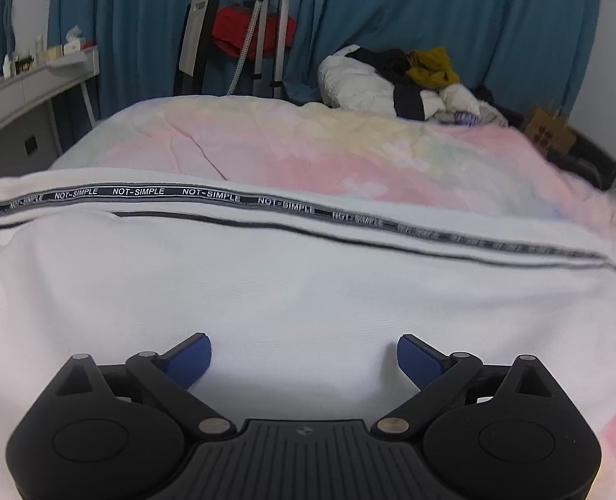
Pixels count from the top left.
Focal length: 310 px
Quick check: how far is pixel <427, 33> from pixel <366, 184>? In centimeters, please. ~143.5 centimeters
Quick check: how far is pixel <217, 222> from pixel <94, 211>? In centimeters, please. ~9.4 centimeters
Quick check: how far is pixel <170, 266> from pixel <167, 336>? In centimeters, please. ~4.3 centimeters
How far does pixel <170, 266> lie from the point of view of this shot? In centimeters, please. Close to 16.1 centimeters.
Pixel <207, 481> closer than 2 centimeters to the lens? no
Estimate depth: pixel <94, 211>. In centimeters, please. I'd estimate 17.9 centimeters.
